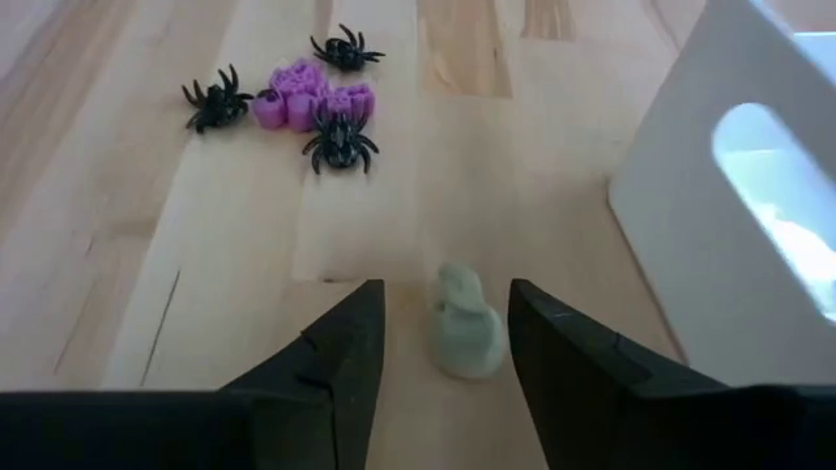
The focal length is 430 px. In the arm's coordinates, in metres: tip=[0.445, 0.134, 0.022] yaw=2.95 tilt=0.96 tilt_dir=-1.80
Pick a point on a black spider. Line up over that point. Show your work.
Black spider: at (344, 54)
Where the gripper would land: (447, 334)
Offset right in the picture: about -0.042 m
Offset up in the picture: about 0.127 m
Picture right, in the arm's axes = (cos(yaw), sin(yaw)) = (cos(2.95), sin(2.95)) = (-0.982, 0.190)
Picture up, in the arm's axes = (-sin(yaw), cos(yaw)) = (-0.190, -0.982)
Move = offset right * picture right + offset up * picture up = -0.042 * (-0.982, 0.190) + 0.127 * (-0.190, -0.982) = (0.017, -0.133) m
Target = tip + move = (0.445, 0.134) + (0.017, -0.133) = (0.462, 0.001) m
Distance to move = sqrt(0.017^2 + (-0.133)^2) = 0.134 m
Lined up before moving (within 0.02 m)? 0.134 >= 0.02, so no
